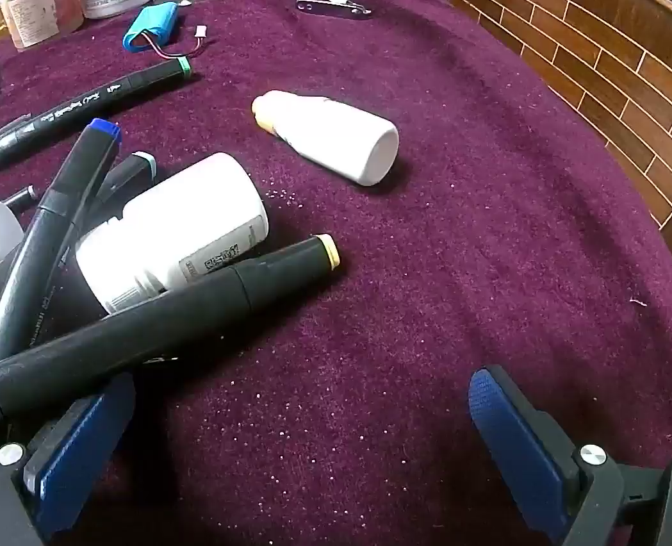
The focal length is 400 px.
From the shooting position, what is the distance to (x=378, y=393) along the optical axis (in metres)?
0.113

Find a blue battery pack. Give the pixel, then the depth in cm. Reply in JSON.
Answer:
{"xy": [148, 25], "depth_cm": 22.2}

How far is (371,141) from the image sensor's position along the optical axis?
13.7 centimetres

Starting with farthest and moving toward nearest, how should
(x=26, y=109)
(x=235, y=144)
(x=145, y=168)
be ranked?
(x=26, y=109) > (x=235, y=144) > (x=145, y=168)

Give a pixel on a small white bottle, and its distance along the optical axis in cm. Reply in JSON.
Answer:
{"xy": [328, 138], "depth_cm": 14.5}

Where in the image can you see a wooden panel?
(616, 36)

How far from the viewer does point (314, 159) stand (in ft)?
0.510

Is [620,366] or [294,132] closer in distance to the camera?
[620,366]

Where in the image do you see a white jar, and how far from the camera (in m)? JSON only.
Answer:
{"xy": [182, 228], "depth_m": 0.108}

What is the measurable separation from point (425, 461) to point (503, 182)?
4.90 inches

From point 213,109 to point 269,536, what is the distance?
0.190 meters

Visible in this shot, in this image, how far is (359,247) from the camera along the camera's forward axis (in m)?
0.142

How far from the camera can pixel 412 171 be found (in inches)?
6.54

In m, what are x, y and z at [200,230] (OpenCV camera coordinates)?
(-0.039, -0.012, 0.110)

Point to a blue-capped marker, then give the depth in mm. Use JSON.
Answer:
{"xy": [52, 234], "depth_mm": 93}

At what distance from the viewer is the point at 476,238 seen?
0.148 metres

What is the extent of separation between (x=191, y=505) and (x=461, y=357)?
0.092 meters

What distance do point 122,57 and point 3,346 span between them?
0.241 m

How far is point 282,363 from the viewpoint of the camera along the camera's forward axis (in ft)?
0.382

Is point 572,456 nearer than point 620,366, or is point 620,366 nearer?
point 572,456

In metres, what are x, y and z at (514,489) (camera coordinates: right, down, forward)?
(0.045, 0.053, 0.079)

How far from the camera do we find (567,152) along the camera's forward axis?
174 millimetres
